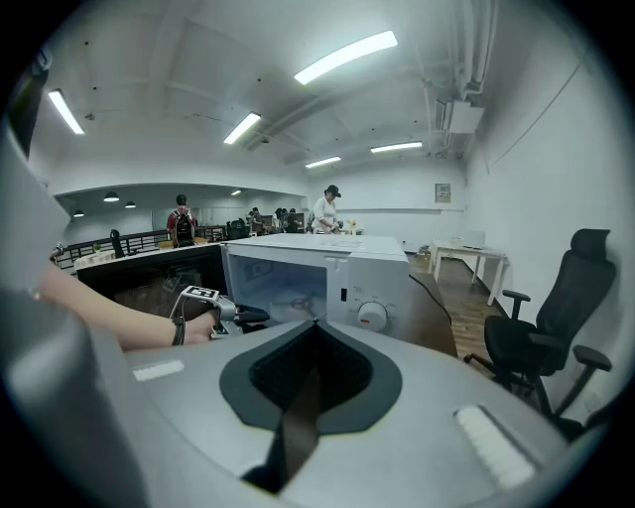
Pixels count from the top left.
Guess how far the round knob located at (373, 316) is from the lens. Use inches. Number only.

7.2

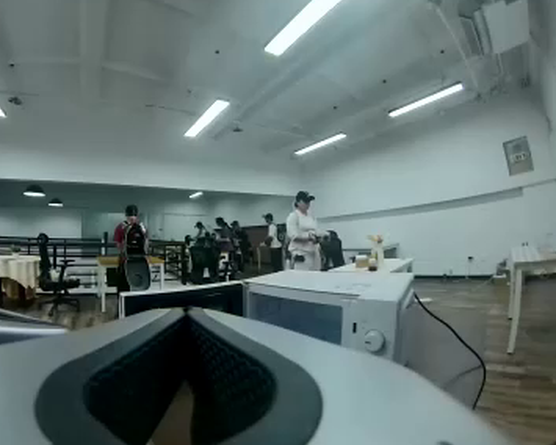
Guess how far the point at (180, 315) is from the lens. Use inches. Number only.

3.8

